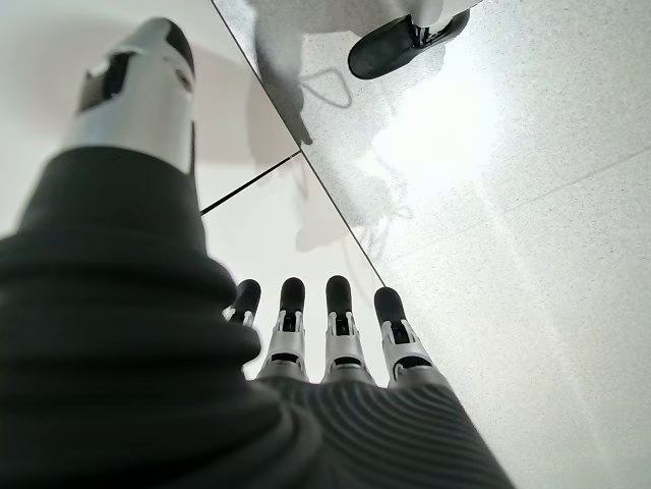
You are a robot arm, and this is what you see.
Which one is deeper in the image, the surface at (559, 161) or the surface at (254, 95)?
the surface at (559, 161)
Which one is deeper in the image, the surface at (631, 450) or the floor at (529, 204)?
the surface at (631, 450)
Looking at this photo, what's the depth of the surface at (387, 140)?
57.0 cm
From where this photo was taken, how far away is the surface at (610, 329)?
60.4 cm
